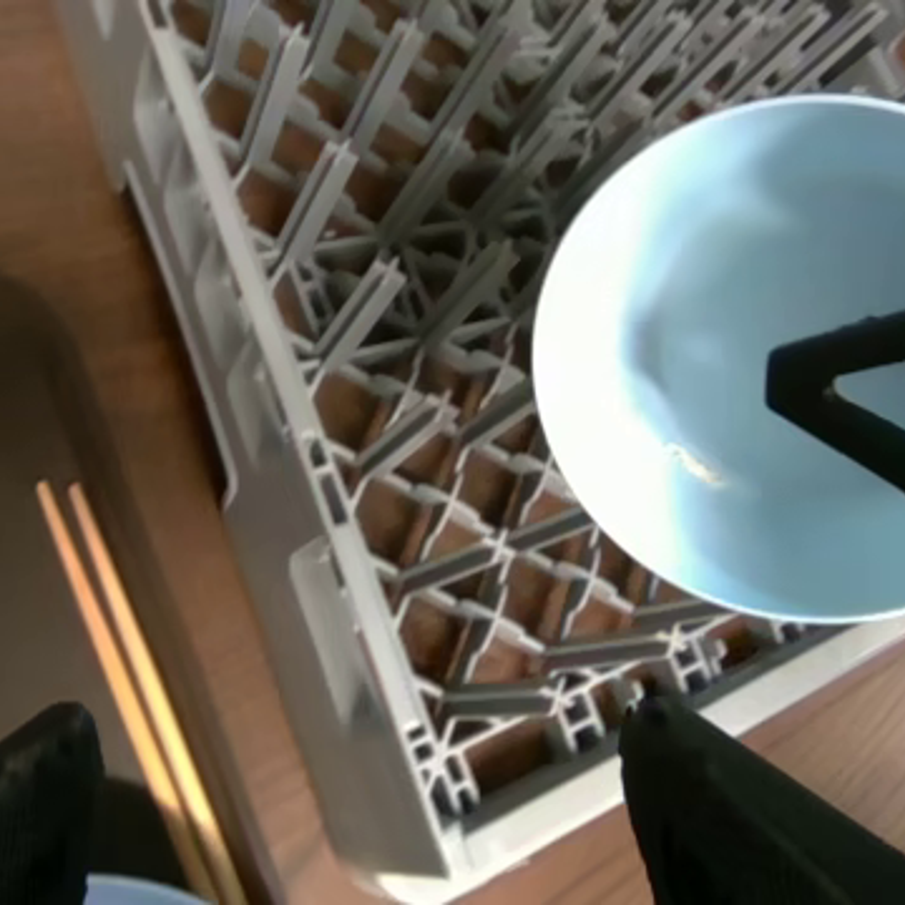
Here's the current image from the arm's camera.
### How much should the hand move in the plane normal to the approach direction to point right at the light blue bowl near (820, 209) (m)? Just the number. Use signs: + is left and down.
-0.111, -0.039

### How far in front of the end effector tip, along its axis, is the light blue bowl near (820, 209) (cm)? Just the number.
13.2

